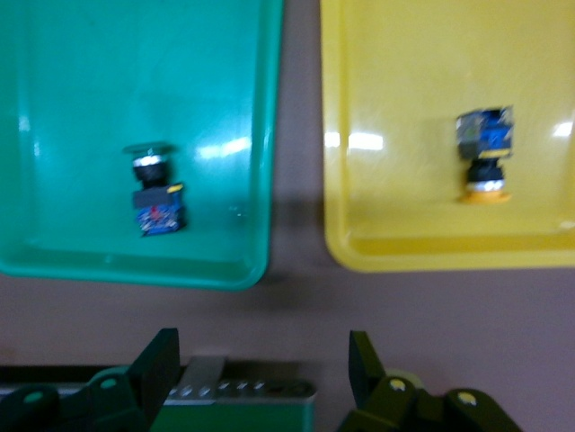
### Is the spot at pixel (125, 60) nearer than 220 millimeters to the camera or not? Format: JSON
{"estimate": false}

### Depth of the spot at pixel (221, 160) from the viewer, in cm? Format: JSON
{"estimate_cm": 31.7}

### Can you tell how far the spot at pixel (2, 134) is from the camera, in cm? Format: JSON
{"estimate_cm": 30.3}

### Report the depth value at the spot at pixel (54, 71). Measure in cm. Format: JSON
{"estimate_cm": 30.7}

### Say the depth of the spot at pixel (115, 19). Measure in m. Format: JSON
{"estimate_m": 0.301}

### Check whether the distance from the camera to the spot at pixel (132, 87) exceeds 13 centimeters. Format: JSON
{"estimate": true}

